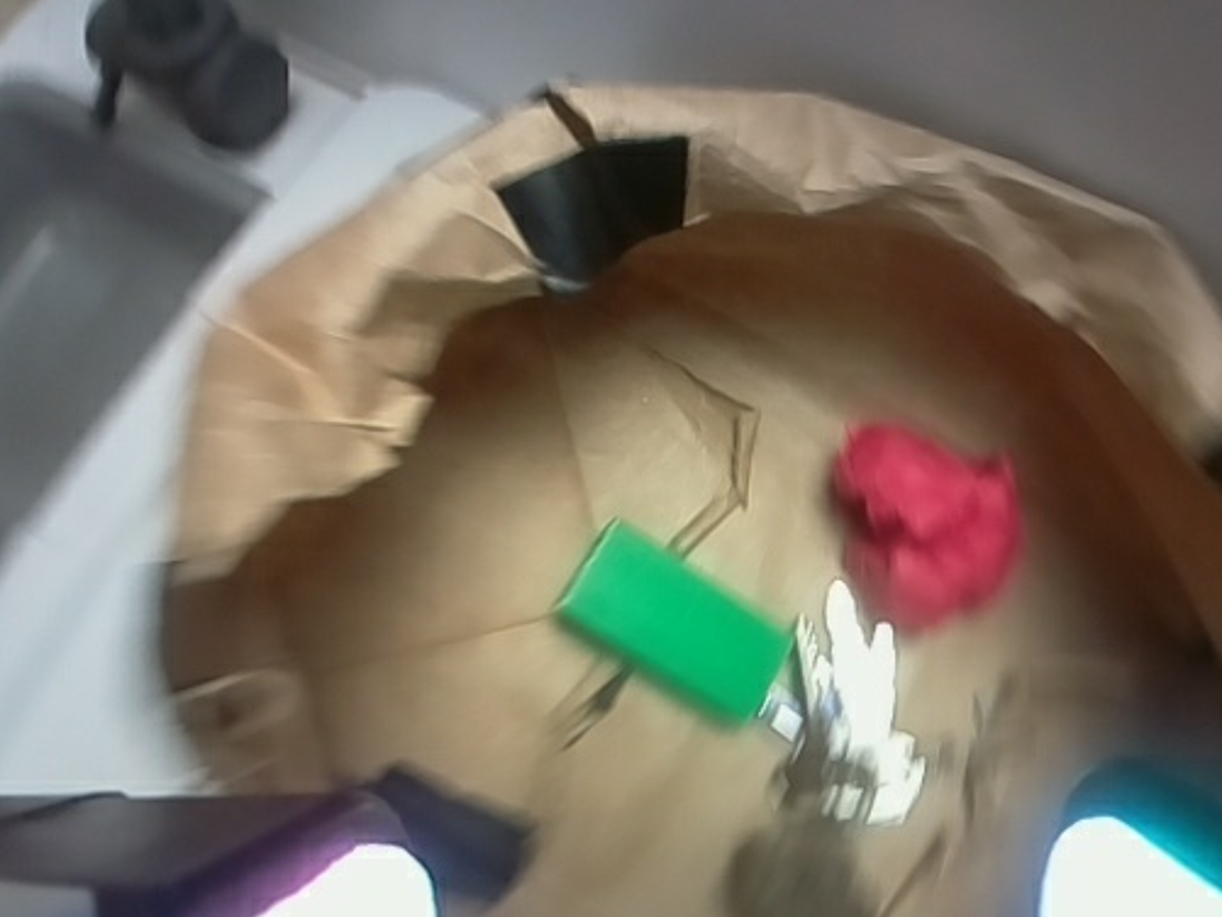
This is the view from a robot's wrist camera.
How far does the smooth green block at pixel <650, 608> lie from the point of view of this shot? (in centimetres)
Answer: 21.8 centimetres
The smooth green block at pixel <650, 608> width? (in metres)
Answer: 0.030 metres
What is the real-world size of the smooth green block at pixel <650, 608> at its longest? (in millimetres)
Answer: 61 millimetres
